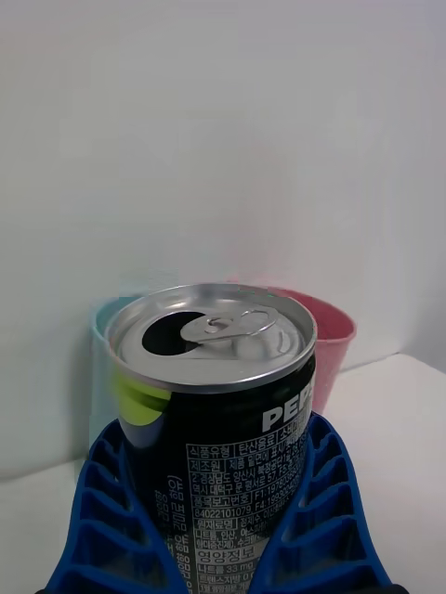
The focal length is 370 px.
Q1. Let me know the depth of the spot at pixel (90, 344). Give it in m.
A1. 0.411 m

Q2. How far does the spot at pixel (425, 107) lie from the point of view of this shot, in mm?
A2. 585 mm

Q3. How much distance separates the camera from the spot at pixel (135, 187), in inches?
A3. 14.7 in

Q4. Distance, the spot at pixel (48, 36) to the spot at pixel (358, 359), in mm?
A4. 760 mm

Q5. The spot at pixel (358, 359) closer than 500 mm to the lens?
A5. No

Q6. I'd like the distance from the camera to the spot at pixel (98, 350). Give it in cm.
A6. 32.7 cm

